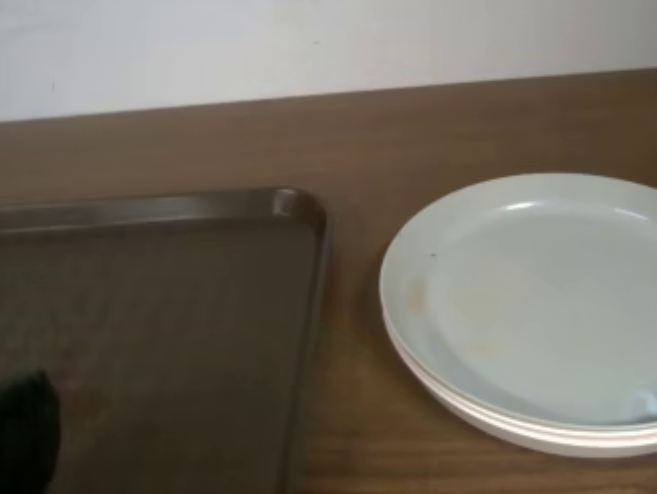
What's the distance to the plate seen at column 577, row 291 from the camera position, in mm? No need to be exact. Digits only.
=> 342
Gripper needs to go left or right to reach the plate seen at column 577, row 291?
=> right
To get my fingers lined up with the tray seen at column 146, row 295, which way and how far do I move sideways, in mm? No need to be exact.
=> 133 left
Given the gripper's current pointing direction, how far ahead of the fingertips is the tray, in mm? No need to be exact. Digits only.
=> 247
